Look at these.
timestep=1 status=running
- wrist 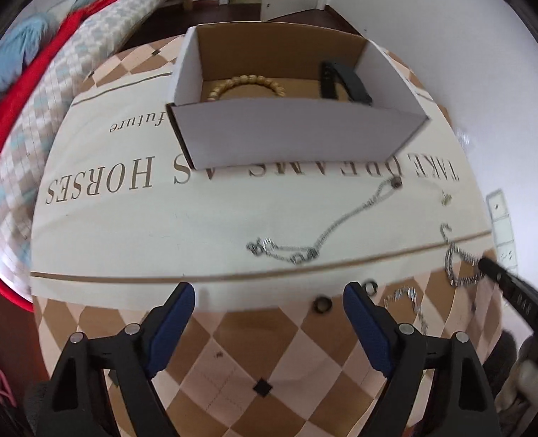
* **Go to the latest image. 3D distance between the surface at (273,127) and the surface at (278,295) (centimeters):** 10.9
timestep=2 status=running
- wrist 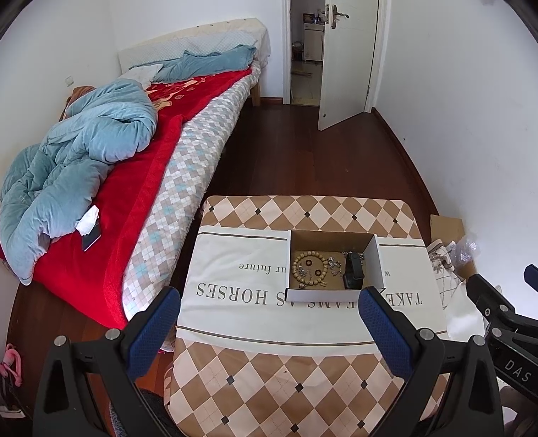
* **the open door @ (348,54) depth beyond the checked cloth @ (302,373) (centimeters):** 96.1
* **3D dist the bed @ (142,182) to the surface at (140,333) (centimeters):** 60.1
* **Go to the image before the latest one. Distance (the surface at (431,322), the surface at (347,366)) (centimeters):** 9.5
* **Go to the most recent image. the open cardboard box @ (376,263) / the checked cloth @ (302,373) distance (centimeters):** 24.7
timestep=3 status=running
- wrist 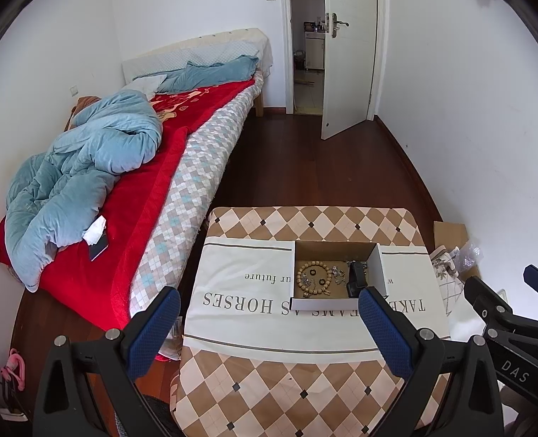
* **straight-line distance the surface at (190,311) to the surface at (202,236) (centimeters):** 28.0
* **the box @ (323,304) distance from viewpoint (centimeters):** 35.6
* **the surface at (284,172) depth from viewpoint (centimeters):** 140.8
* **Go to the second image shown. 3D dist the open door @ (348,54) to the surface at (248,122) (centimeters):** 104.8
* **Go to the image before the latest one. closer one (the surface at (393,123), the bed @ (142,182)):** bed @ (142,182)
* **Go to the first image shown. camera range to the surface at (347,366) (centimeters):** 12.8
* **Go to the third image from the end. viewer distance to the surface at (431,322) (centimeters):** 14.3
